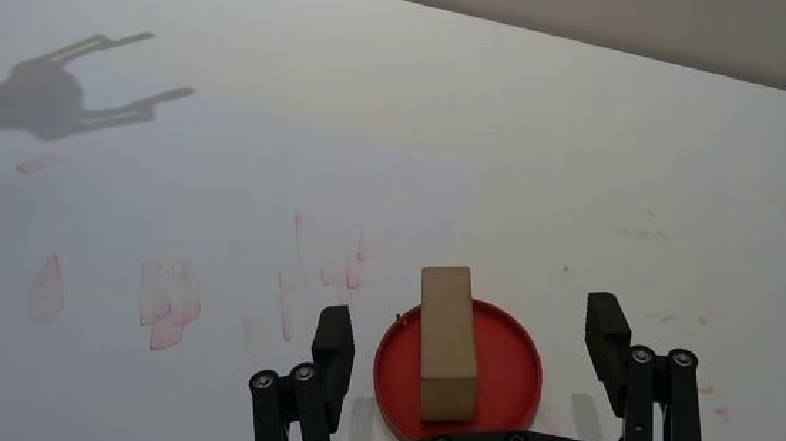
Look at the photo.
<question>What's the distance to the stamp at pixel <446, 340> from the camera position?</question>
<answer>approx. 18.5 centimeters</answer>
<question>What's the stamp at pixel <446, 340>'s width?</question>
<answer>approx. 1.8 centimeters</answer>
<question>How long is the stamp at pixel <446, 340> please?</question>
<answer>approx. 5.3 centimeters</answer>
